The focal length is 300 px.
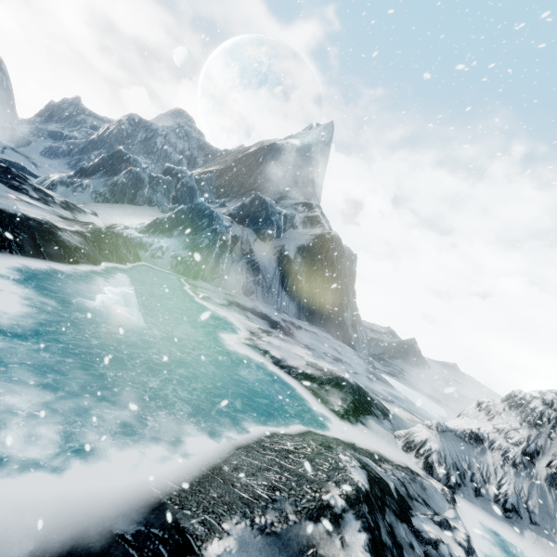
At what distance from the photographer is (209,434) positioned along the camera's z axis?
5656mm

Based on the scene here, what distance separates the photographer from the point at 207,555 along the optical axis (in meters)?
3.00

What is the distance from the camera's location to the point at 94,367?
610 cm

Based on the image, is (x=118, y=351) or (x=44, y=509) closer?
(x=44, y=509)

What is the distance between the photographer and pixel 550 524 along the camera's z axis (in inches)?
319

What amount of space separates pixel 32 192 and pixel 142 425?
20093mm

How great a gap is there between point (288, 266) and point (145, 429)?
25265 millimetres

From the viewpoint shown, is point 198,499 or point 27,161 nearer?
point 198,499

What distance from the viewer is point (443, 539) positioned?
510cm

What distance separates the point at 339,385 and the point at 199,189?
1445 inches

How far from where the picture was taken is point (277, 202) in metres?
41.2

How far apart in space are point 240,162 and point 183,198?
1392 centimetres

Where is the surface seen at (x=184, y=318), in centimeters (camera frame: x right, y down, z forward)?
(-400, 171, 1254)

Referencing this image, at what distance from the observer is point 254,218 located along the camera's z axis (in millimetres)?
32172

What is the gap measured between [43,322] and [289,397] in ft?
22.9

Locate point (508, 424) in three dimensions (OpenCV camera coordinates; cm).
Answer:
(835, 532, 1072)

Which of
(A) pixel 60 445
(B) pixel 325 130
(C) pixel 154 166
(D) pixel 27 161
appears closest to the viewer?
(A) pixel 60 445

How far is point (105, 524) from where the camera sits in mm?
3038

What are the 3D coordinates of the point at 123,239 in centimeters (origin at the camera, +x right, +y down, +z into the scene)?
(-872, -222, 1675)

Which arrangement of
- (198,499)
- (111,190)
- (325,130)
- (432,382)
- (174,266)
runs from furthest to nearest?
(325,130) → (432,382) → (111,190) → (174,266) → (198,499)

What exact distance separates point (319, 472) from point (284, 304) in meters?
22.2

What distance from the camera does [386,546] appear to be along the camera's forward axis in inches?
158

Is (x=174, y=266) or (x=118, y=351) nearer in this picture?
(x=118, y=351)
